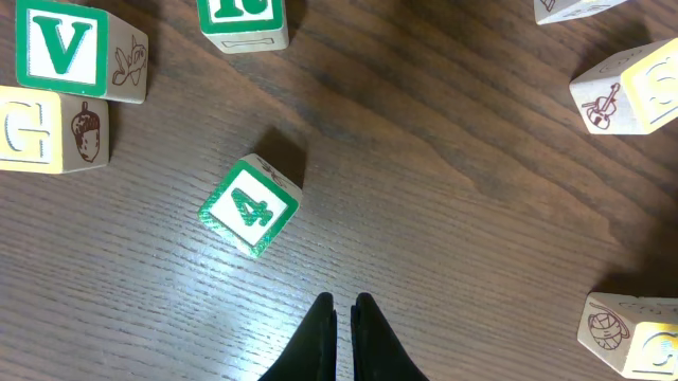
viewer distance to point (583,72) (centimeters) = 17
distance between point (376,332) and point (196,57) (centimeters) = 14
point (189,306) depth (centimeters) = 17
